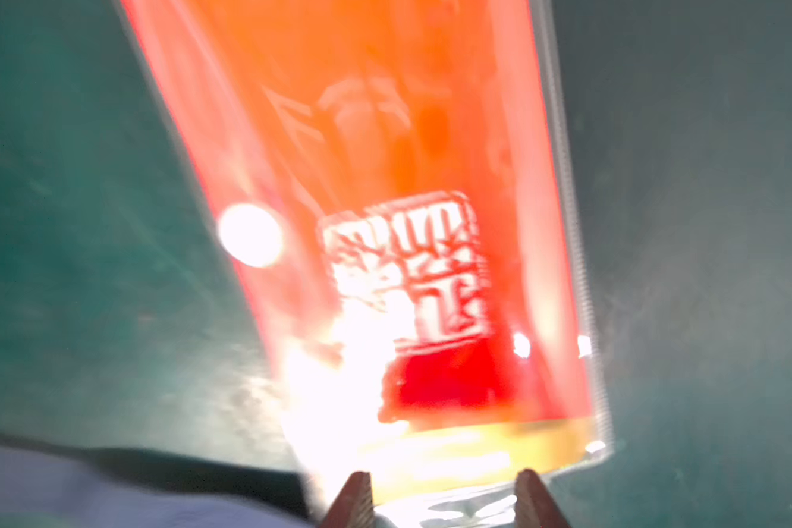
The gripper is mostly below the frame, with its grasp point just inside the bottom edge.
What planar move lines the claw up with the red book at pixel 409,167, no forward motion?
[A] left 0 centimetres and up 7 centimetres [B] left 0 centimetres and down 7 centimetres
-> A
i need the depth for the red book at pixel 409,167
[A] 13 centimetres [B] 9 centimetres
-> B
